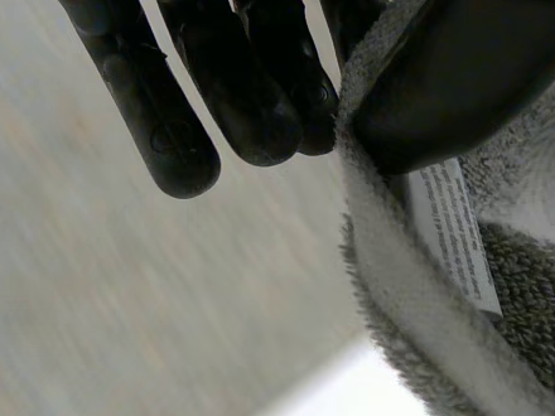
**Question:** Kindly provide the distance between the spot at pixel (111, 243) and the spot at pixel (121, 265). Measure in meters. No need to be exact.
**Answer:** 0.03 m

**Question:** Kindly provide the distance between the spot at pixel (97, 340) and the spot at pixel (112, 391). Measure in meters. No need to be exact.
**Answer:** 0.06 m

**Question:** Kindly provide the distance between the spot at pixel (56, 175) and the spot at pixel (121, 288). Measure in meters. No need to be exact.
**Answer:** 0.14 m

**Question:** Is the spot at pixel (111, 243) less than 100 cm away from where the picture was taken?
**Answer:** Yes

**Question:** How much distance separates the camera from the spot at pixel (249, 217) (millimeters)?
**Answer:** 611 mm

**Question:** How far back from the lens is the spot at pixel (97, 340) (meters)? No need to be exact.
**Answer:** 0.58 m

